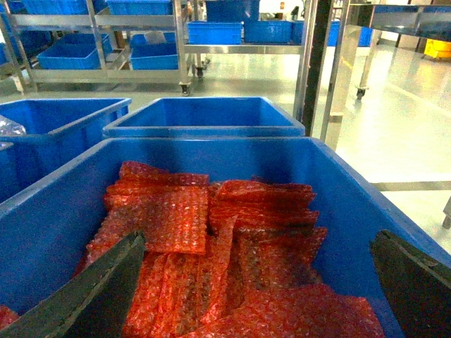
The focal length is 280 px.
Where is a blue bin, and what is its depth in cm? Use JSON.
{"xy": [180, 116], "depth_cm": 90.0}
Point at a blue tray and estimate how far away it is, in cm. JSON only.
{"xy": [49, 222], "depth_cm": 28.5}
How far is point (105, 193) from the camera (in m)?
0.405
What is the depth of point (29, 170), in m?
0.487
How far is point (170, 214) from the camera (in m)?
0.353
